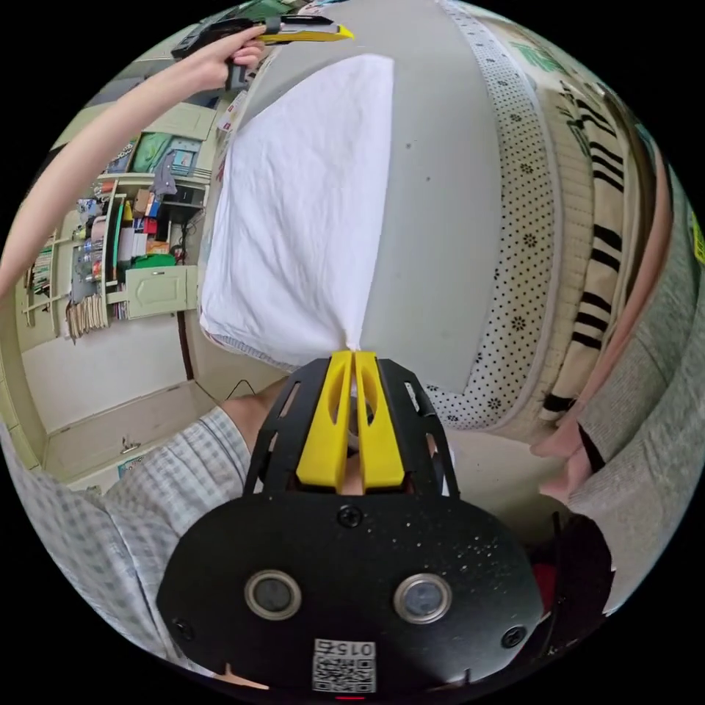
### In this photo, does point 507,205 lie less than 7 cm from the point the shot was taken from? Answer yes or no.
No

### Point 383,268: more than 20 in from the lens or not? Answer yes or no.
No

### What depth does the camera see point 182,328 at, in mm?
Around 1828 mm

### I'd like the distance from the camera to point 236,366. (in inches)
Around 53.4 in

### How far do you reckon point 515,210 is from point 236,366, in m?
Around 1.600 m

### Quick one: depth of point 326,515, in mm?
Around 45 mm

